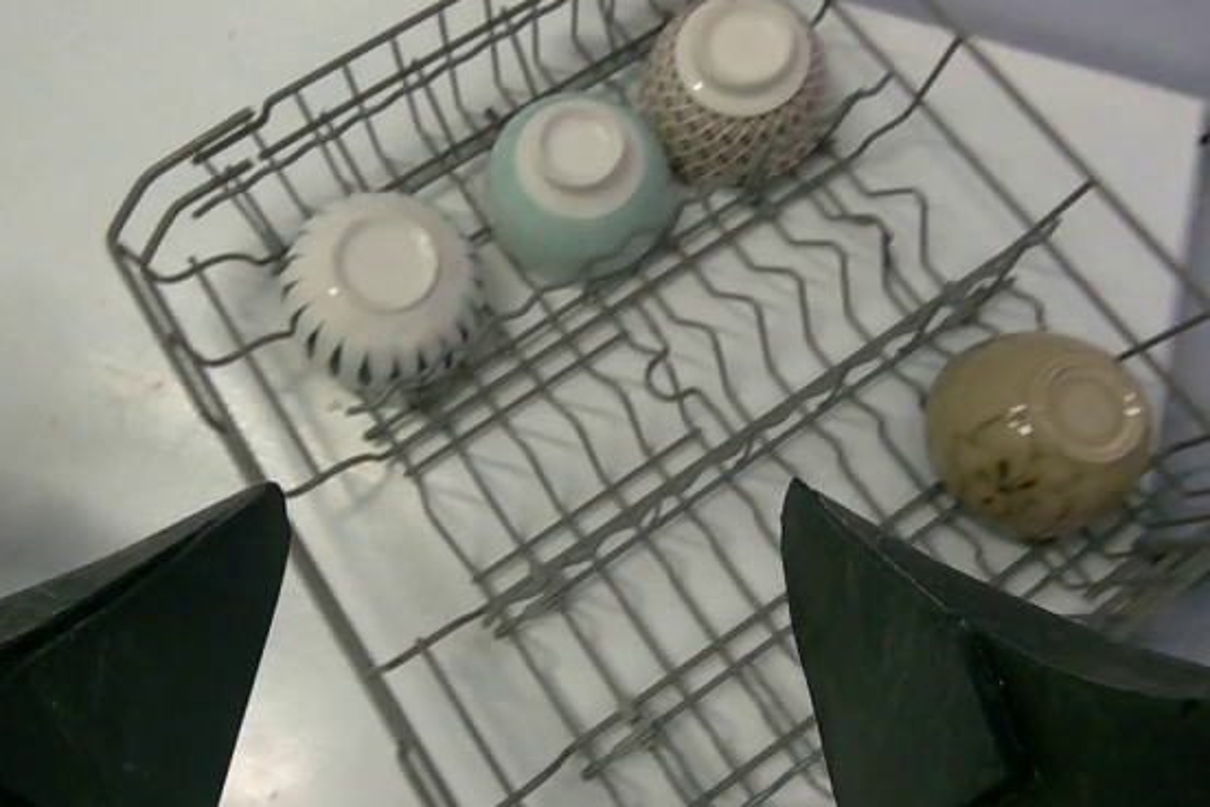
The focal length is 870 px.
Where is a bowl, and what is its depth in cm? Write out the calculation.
Location: (1037, 419)
Opposite edges: (995, 341), (1085, 522)
Size in pixels = sqrt((1085 - 995)^2 + (522 - 341)^2) = 202 px
True size ≈ 10.0 cm
Depth = focal length * true size / size in pixels = 870 * 10.0 / 202 = 43.1 cm
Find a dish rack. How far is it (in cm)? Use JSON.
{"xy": [540, 566], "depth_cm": 46.5}
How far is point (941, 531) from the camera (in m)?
0.467
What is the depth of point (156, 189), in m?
0.531
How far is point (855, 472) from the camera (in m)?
0.477
